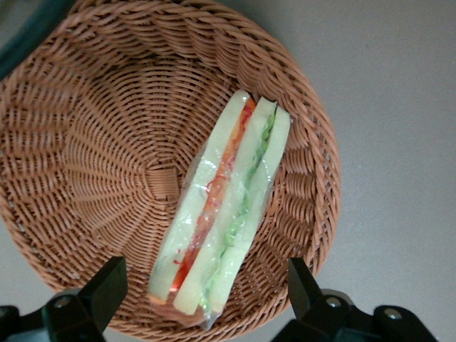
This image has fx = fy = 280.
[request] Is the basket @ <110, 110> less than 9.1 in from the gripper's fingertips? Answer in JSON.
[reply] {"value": true}
